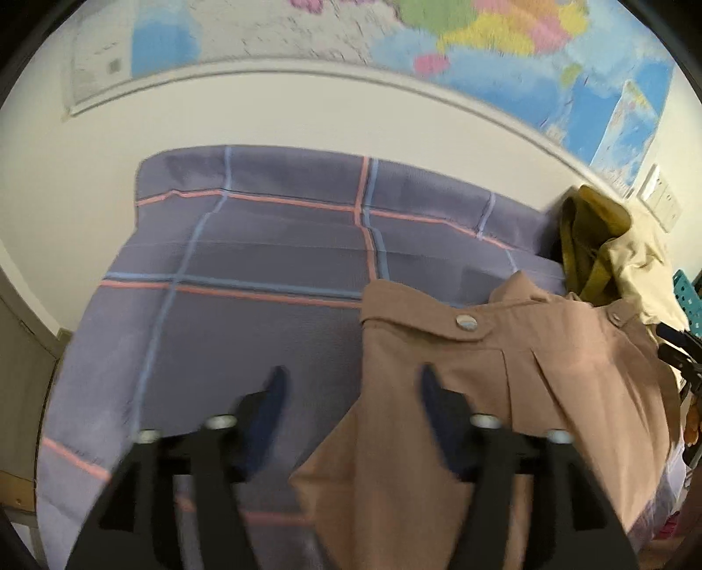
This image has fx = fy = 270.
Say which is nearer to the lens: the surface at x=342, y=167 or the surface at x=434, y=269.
the surface at x=434, y=269
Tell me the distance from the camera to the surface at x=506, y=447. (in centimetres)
6 cm
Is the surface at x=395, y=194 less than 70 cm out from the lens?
yes
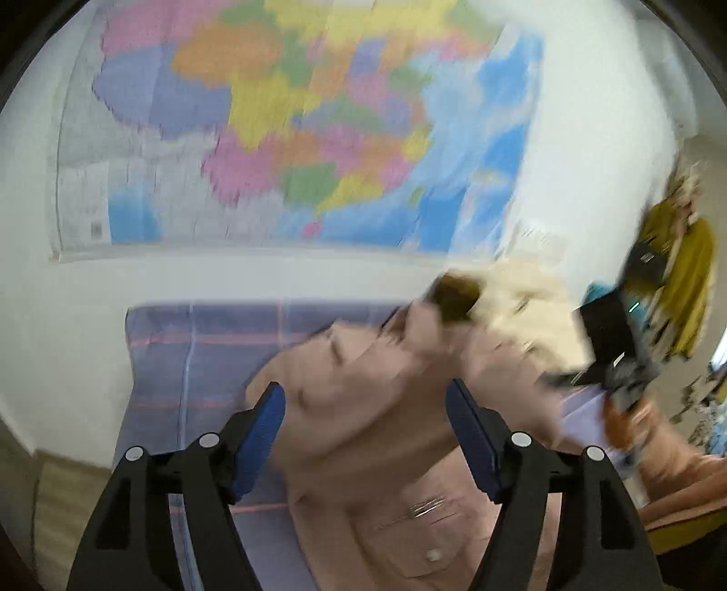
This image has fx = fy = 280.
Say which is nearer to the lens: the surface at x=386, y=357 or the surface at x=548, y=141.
the surface at x=386, y=357
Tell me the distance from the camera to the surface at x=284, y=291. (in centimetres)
48 cm
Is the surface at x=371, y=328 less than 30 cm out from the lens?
no
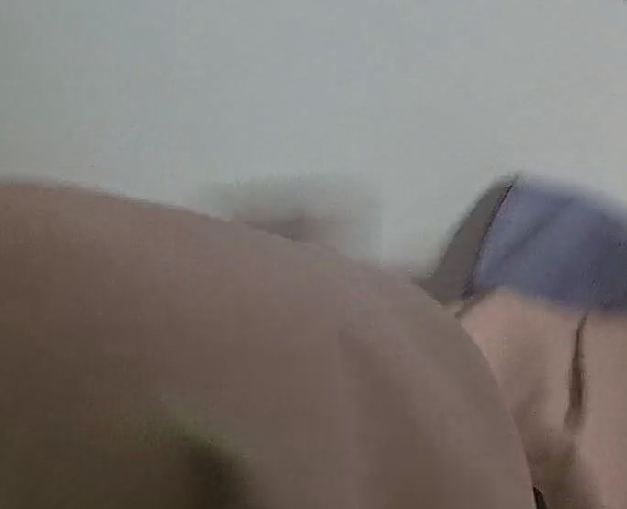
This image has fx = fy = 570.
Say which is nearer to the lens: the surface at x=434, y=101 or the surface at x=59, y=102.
the surface at x=434, y=101
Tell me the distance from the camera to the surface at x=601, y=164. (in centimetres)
22 cm
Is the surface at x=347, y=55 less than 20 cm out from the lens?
no
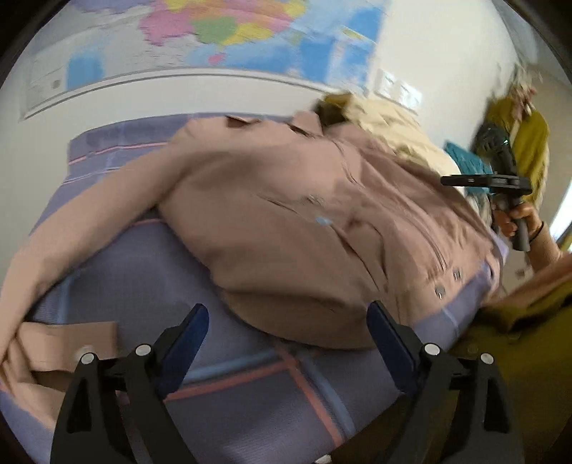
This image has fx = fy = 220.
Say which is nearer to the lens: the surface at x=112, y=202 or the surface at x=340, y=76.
the surface at x=112, y=202
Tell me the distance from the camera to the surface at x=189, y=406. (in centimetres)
8 cm
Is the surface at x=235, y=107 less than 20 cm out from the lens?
no
